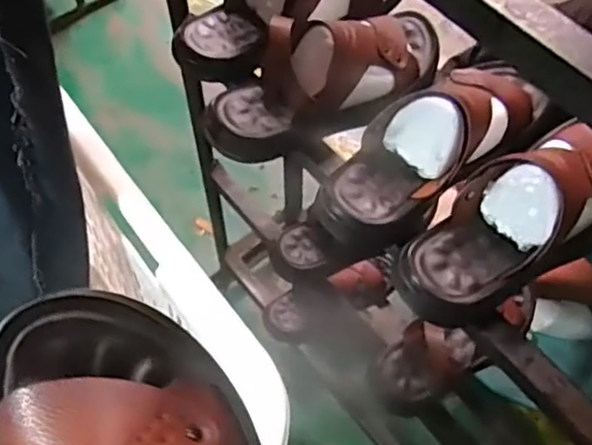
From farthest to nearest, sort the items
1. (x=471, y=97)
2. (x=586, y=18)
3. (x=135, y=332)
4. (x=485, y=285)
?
(x=586, y=18) → (x=471, y=97) → (x=485, y=285) → (x=135, y=332)

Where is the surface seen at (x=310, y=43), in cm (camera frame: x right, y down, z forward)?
(1.5, -18.3, 64.8)

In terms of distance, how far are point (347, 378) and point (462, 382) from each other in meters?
0.241

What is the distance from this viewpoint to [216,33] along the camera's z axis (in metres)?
0.739

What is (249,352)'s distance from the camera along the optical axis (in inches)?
23.05

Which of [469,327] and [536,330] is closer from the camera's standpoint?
[469,327]

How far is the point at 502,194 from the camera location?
0.581m

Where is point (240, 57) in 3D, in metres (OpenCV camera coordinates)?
(-0.064, -0.190, 0.726)

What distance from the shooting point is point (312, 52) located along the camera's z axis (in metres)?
0.642

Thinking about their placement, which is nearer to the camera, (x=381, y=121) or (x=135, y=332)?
(x=135, y=332)

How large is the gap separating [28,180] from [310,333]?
779mm

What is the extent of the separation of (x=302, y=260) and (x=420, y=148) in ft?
1.173

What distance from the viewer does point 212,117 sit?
0.652 m

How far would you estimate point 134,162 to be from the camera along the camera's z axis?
1513mm

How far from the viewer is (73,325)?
270mm

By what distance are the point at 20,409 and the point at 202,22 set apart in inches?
23.38

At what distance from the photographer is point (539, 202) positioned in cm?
55.4

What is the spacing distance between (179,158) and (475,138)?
3.662ft

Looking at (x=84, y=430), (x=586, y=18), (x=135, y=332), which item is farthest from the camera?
(x=586, y=18)

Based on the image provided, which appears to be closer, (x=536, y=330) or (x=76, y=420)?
(x=76, y=420)

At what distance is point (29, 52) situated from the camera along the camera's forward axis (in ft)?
1.610

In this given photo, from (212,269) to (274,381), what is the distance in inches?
33.85

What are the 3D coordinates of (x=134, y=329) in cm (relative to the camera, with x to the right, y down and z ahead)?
(-7.1, 4.7, 27.7)
